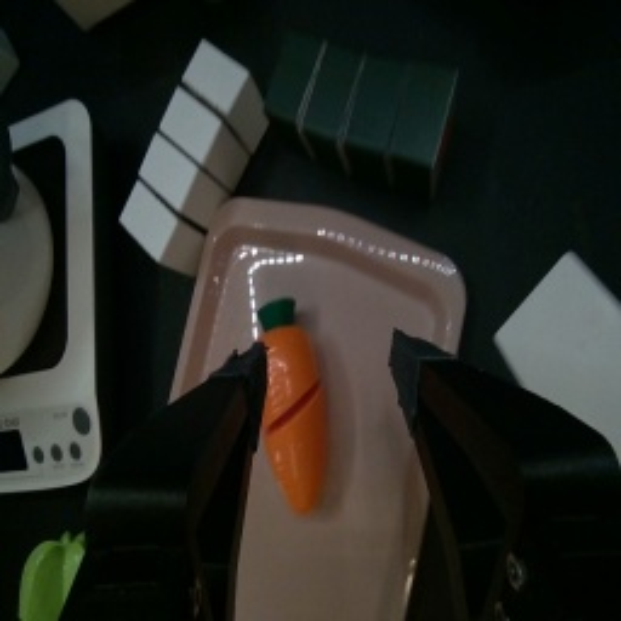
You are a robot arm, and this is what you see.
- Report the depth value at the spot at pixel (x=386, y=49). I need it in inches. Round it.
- 9 in
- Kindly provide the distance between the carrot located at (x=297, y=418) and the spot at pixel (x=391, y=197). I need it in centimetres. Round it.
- 11 cm
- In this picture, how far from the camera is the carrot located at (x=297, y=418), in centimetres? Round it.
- 20 cm
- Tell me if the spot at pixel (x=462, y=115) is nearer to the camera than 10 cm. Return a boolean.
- false
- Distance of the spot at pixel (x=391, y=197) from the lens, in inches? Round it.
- 9 in
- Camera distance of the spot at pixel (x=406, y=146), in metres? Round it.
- 0.19 m
